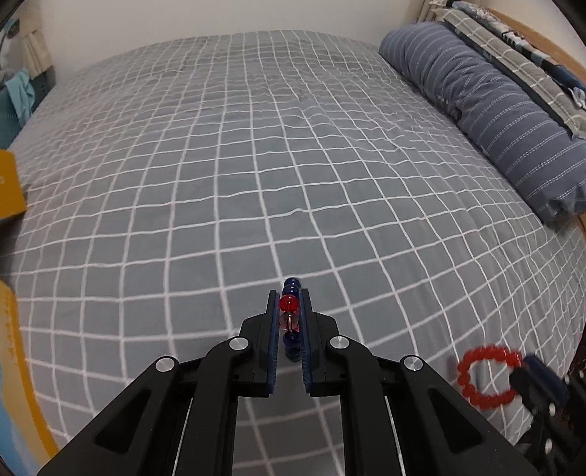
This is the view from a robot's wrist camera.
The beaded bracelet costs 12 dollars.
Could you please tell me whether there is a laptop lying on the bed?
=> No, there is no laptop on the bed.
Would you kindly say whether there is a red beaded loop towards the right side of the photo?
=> Yes, a red beaded loop can be seen towards the right.
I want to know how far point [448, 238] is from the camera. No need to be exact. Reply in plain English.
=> Point [448, 238] lies at roughly 25 centimeters from the camera.
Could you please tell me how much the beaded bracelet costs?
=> 12 dollars
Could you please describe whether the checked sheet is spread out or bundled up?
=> The checked sheet is spread out over the bed.
